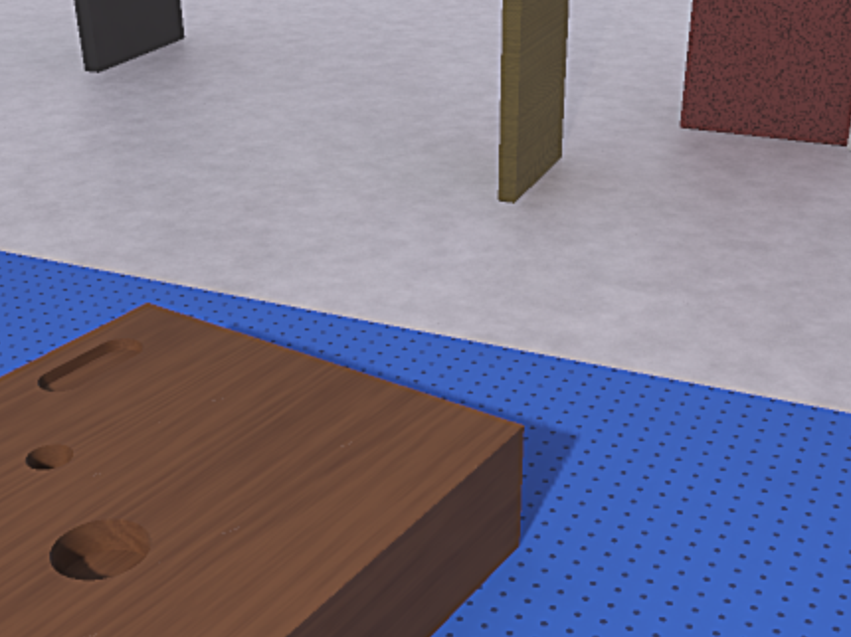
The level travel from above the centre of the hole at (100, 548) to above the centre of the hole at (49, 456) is 6.4cm.
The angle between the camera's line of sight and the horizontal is 26 degrees.
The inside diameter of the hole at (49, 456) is 1.7cm.
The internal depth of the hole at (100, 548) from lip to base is 1.3cm.
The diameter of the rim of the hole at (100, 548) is 3.3cm.
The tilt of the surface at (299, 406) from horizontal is 0 degrees.
